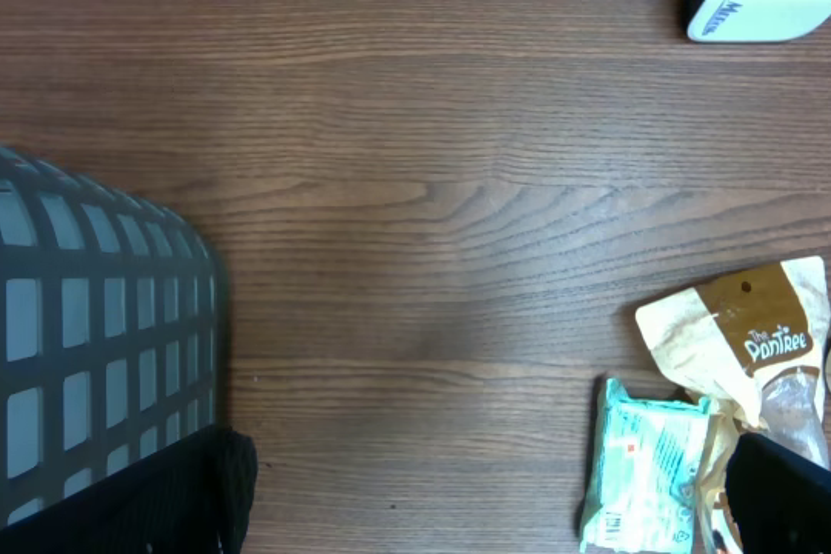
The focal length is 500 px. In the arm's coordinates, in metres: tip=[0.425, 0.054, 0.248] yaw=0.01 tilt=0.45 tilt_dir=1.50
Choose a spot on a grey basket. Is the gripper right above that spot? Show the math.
Grey basket: at (108, 277)
Where the gripper would land: (469, 325)
Error right in the picture ≈ -0.145 m
Error up in the picture ≈ 0.032 m
Picture right, in the arm's axes = (cos(yaw), sin(yaw)) = (cos(0.01), sin(0.01)) = (1.000, 0.010)
Picture up, in the arm's axes = (-sin(yaw), cos(yaw)) = (-0.010, 1.000)
Move = error right × picture right + error up × picture up = -0.145 × (1.000, 0.010) + 0.032 × (-0.010, 1.000) = (-0.145, 0.031) m
Target = tip + move = (0.425, 0.054) + (-0.145, 0.031) = (0.280, 0.085) m
Distance to move = √((-0.145)² + 0.031²) = 0.148 m
Lined up (within 0.02 m)? 0.148 ≥ 0.02, so no
